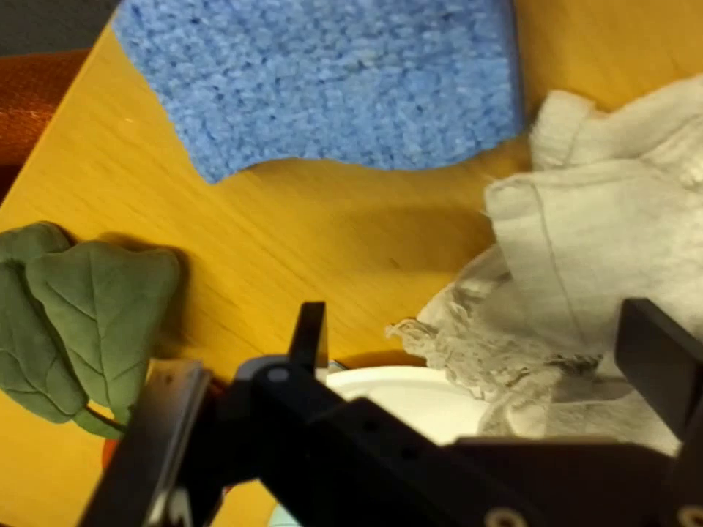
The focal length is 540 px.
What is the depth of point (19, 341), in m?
0.252
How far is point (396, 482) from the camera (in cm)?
7.7
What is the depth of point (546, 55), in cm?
16.4
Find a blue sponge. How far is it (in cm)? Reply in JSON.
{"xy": [343, 80], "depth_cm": 16.0}
